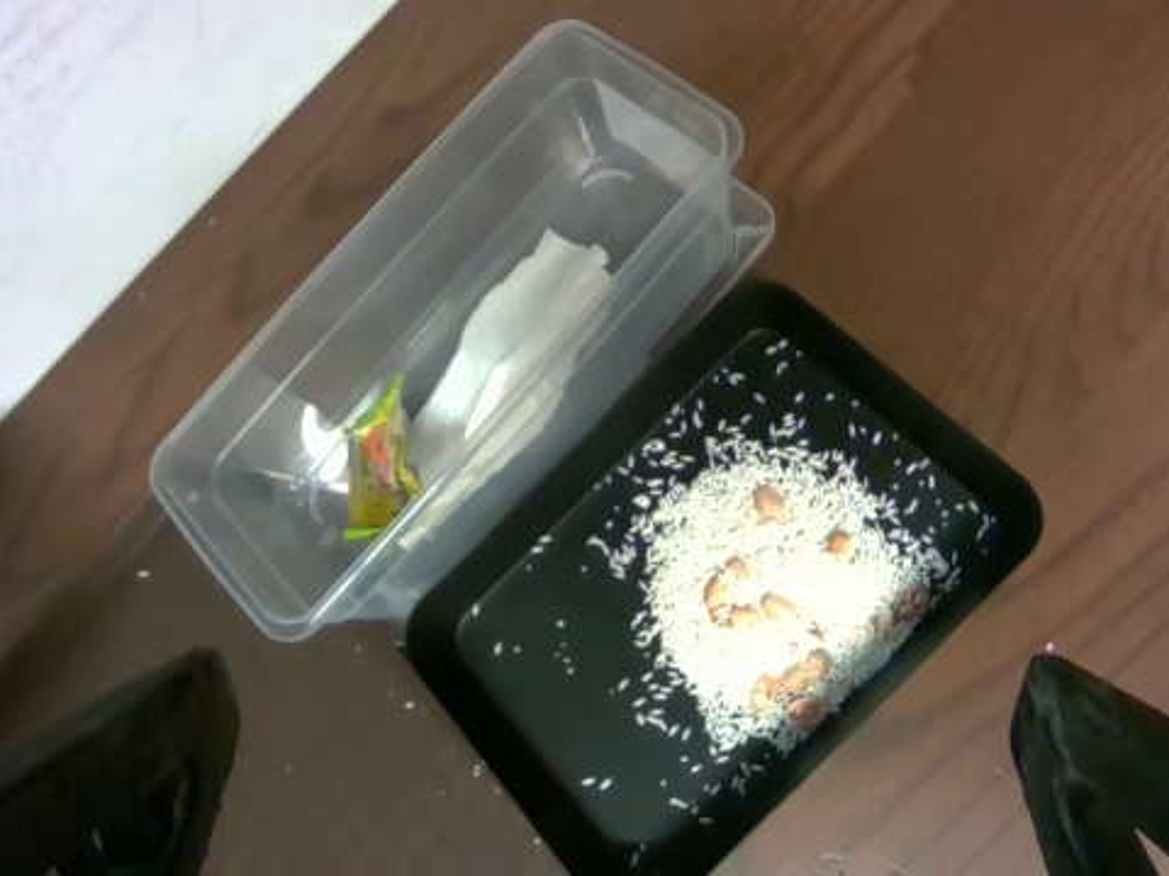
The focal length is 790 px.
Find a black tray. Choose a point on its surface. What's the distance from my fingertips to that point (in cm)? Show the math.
Where the fingertips would meet: at (612, 723), depth ≈ 9.5 cm
Black tray: at (532, 597), depth ≈ 42.9 cm
Forward = object depth − fingertip depth = 42.9 − 9.5 = 33.4 cm
Right of the fingertips ≈ -4.4 cm
Down from the fingertips ≈ 5.4 cm
Straight-line distance = √(forward² + right² + down²) = √(33.4² + (-4.4)² + 5.4²) = 34.1 cm
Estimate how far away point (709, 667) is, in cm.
39.5
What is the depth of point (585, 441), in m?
0.437
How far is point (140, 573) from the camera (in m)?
0.497
